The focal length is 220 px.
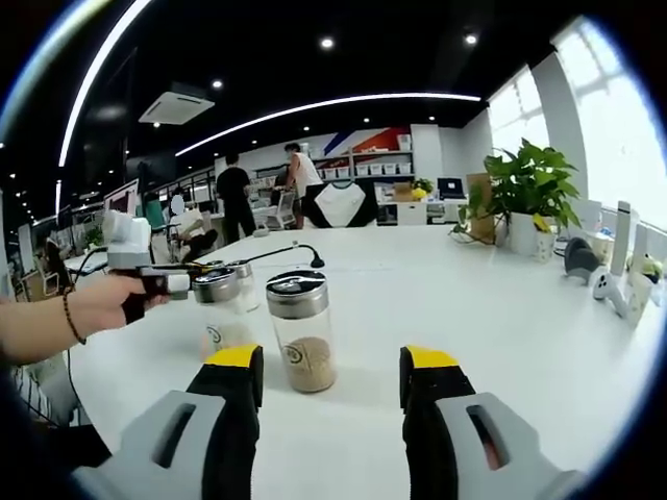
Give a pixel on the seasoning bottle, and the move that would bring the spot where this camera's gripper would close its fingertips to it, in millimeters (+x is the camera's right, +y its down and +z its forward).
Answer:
(303,333), offset (-34, 14, 45)

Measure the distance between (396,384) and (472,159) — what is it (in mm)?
4968

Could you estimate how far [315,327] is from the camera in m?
0.175

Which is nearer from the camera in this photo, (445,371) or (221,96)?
(445,371)

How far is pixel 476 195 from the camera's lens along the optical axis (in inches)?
22.16

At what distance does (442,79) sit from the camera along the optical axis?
246.8cm

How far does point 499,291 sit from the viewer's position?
33.0 cm

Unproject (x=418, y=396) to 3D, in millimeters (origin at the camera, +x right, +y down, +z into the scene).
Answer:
(32, 54, 63)

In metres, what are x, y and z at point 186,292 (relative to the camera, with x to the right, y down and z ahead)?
(-0.184, 0.053, 0.232)

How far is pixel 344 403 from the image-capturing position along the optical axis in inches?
6.94

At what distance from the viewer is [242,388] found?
6.2 centimetres

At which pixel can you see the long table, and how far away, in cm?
[500, 313], 26.6 cm

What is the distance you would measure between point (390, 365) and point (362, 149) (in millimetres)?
5215

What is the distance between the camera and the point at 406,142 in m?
4.276

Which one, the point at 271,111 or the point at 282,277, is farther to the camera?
the point at 271,111

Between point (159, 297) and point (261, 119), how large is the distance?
167.14 inches

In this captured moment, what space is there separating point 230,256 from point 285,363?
2.180ft

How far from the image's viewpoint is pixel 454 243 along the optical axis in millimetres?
682

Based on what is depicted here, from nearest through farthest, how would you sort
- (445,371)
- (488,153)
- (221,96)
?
(445,371) → (221,96) → (488,153)
